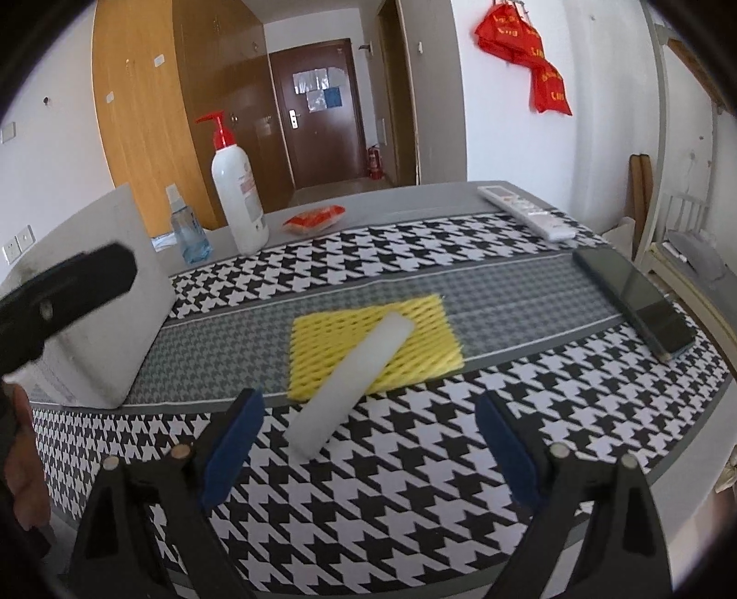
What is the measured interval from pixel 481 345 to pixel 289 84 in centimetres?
386.4

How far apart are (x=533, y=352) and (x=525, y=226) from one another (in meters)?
0.22

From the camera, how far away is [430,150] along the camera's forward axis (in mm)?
1534

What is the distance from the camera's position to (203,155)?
3.570 feet

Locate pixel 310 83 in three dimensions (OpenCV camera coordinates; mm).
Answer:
(-720, -2859, 2579)

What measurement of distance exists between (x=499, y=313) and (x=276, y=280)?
0.22 meters

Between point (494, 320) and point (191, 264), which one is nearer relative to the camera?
point (494, 320)

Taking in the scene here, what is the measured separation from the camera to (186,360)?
210 millimetres

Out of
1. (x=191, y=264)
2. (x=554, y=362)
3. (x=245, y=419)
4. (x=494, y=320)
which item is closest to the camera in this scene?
(x=245, y=419)

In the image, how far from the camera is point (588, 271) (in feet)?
0.73

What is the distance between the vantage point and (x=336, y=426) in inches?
5.64

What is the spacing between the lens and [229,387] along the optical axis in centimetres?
18.3

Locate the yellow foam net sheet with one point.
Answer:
(415,339)

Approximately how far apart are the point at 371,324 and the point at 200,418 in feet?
0.47

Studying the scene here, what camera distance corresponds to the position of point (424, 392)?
0.535 ft

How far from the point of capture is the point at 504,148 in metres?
1.07

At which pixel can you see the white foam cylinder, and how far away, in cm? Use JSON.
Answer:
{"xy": [353, 383], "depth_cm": 15.6}

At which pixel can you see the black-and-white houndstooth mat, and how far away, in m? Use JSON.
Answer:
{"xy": [415, 484], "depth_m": 0.121}

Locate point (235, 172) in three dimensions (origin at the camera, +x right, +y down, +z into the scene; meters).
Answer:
(-0.160, -0.169, 0.281)

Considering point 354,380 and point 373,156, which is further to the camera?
point 373,156
